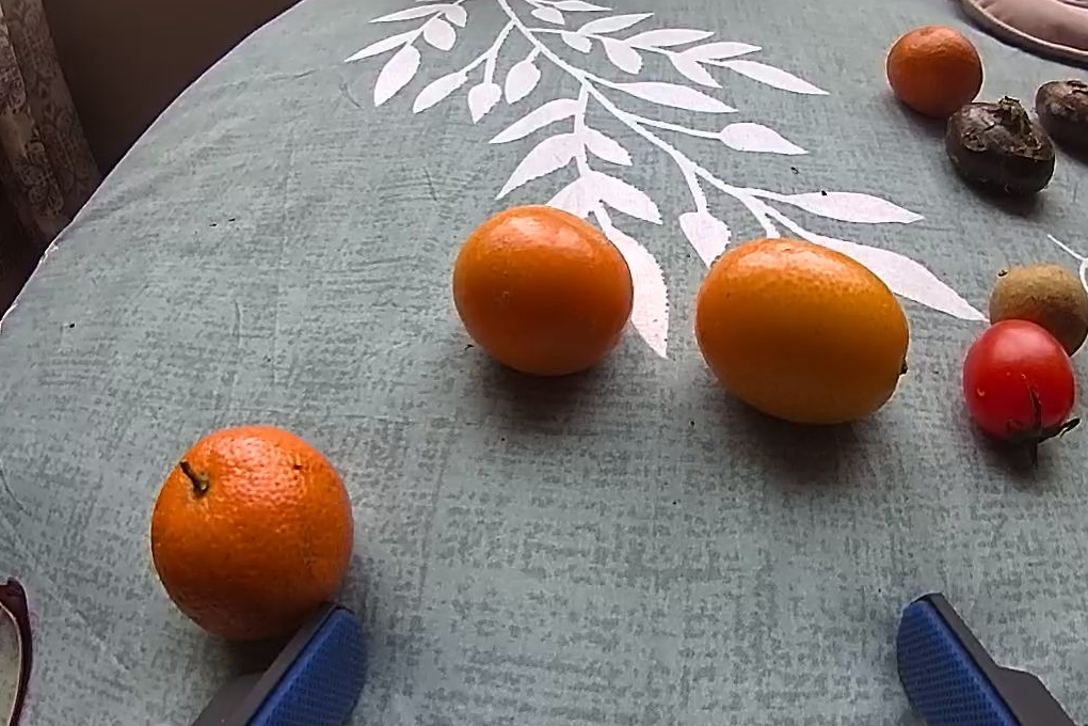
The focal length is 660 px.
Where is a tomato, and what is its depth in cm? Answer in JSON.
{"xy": [1019, 381], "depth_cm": 12.2}
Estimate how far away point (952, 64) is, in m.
0.201
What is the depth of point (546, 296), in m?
0.127
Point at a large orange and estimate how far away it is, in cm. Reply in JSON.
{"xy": [539, 280], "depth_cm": 12.6}
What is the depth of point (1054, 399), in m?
0.120
